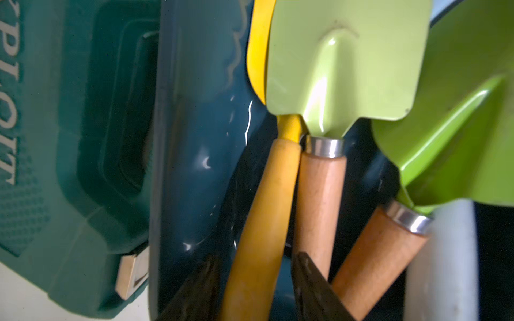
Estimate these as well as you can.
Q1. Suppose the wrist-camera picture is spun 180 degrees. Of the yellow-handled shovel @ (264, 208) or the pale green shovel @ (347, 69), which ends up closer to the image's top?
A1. the yellow-handled shovel

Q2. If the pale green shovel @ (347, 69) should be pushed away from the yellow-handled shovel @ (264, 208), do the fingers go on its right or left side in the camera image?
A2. left

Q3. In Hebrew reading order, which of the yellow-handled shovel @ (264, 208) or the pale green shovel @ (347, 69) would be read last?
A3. the yellow-handled shovel

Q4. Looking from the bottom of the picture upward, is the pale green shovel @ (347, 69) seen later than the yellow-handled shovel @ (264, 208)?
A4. yes

